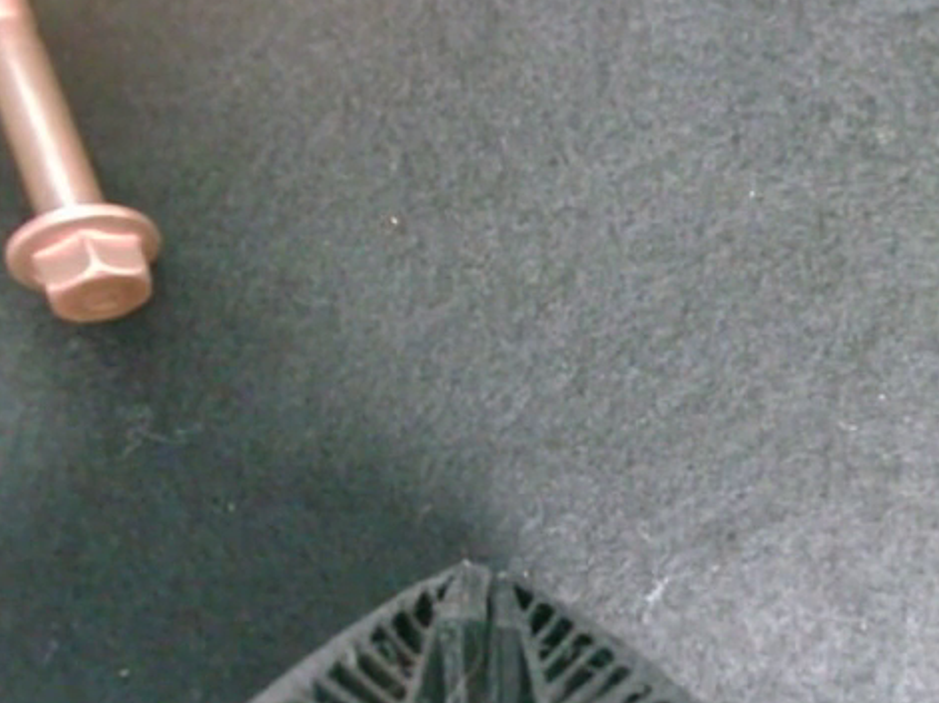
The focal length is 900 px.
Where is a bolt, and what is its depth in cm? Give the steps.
Location: (56, 174)
Opposite edges: (41, 38), (96, 322)
Apparent size = √((96 - 41)² + (322 - 38)²) = 289 px
Actual size ≈ 4.6 cm
Depth = focal length × actual size / apparent size = 900 × 4.6 / 289 = 14.3 cm
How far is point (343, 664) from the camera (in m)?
0.108
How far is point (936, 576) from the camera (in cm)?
13.6
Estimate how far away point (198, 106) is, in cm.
14.5
